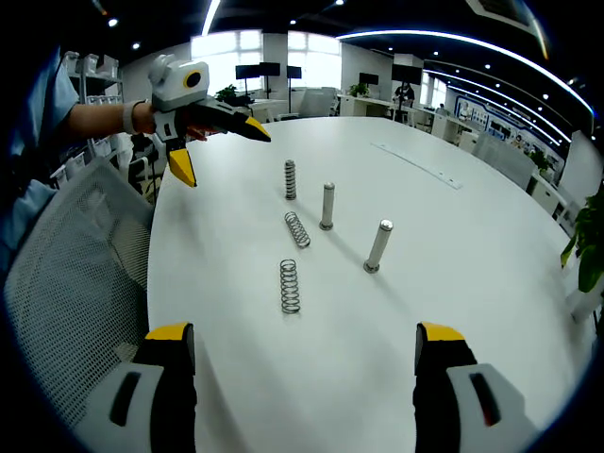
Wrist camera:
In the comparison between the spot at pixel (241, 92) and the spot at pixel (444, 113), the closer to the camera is the spot at pixel (241, 92).
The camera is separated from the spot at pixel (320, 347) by 0.141 m.
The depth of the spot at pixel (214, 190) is 0.325 m.
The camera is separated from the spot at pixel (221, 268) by 0.199 m.
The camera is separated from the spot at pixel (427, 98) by 4.529 m.
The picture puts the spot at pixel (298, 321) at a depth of 0.158 m.
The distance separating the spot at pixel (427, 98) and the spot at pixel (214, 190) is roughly 7.384 m.
